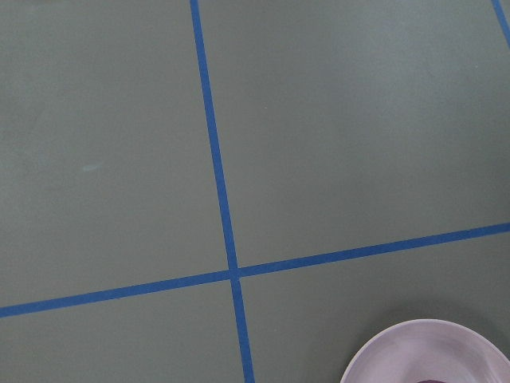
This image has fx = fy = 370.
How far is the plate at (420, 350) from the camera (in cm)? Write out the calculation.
Physical size ≈ 14.3 cm
Edge pixels: (358, 351), (500, 351)
Size in the image = 500 − 358 = 142 px
Depth = focal length × physical size ÷ size in the image = 370 × 14.3 ÷ 142 = 37.3 cm
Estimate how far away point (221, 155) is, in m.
0.43
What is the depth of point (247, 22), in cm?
47.1
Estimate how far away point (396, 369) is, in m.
0.38
